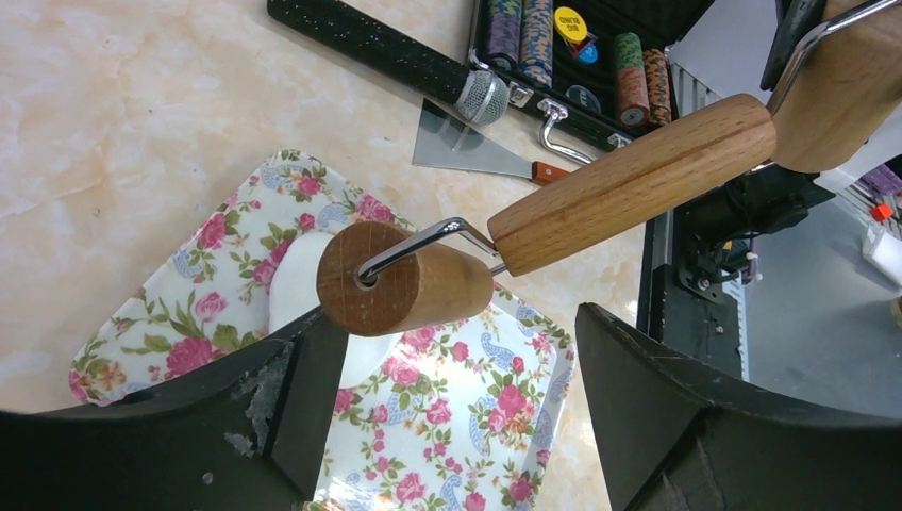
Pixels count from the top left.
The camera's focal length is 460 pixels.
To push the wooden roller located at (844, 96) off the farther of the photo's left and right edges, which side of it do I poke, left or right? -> right
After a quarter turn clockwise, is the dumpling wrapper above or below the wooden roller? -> above
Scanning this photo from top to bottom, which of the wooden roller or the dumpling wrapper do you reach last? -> the dumpling wrapper
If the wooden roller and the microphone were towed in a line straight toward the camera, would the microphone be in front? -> no
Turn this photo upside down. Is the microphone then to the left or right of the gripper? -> right
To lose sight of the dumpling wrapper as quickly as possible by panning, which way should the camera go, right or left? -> right
